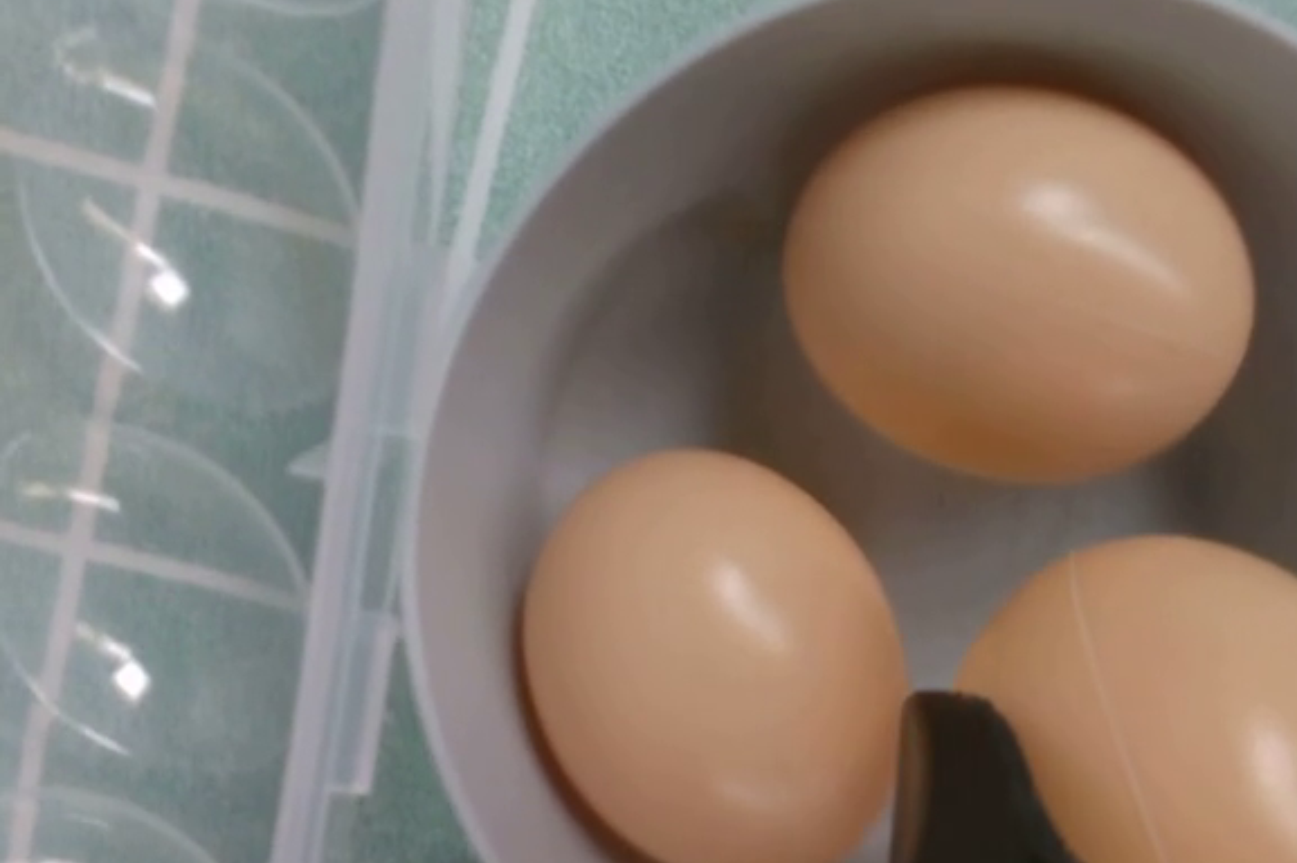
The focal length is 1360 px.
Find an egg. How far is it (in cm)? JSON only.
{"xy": [1021, 279], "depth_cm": 14.4}
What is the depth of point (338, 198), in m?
0.187
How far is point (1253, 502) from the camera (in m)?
0.178
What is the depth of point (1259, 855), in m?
0.110
